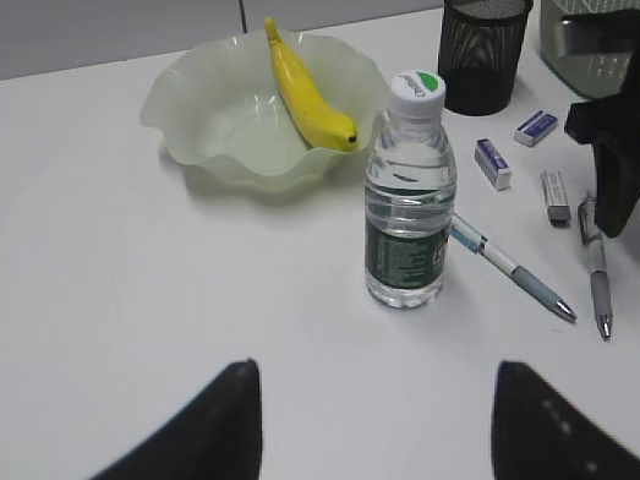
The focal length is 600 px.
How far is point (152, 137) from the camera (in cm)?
57.2
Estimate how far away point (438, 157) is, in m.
0.348
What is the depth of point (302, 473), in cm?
35.4
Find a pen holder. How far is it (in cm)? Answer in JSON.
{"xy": [485, 44], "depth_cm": 54.6}
